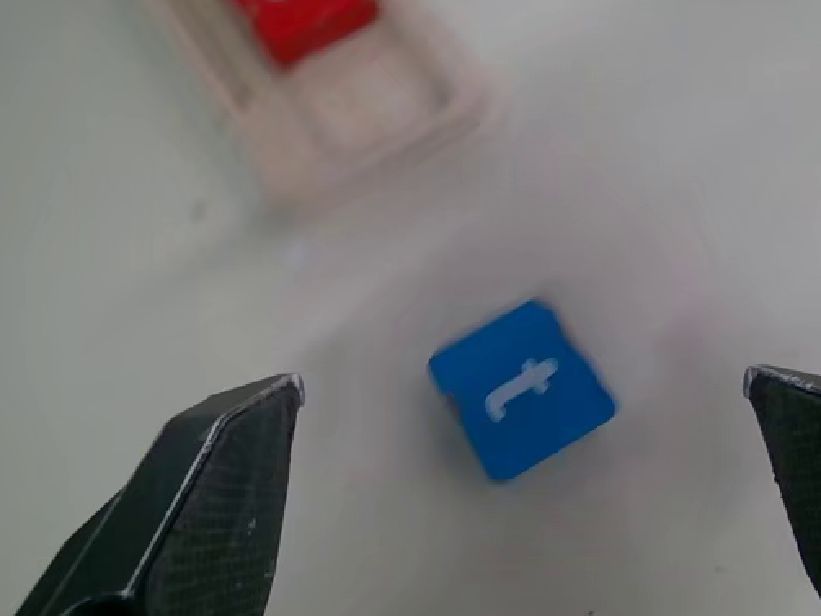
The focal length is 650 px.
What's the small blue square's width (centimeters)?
It's about 3cm across.

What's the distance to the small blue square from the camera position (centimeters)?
Its depth is about 13cm.

